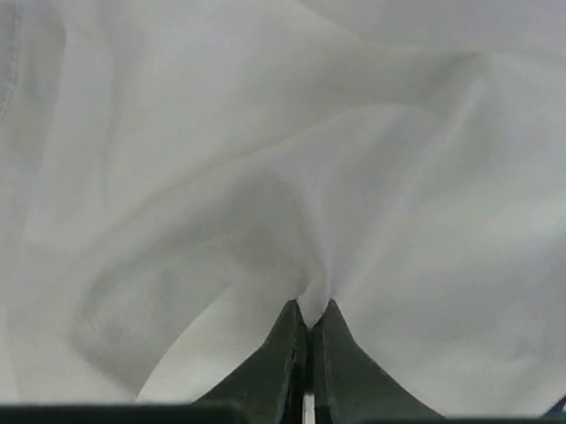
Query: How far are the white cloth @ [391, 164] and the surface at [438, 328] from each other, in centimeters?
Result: 5.2
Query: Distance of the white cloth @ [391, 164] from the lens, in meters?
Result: 0.146
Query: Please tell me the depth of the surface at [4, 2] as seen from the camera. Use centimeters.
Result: 13.6
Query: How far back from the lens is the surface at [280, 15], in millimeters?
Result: 141
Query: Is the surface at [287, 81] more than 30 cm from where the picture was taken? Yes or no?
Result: no
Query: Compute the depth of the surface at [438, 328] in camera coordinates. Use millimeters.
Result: 154
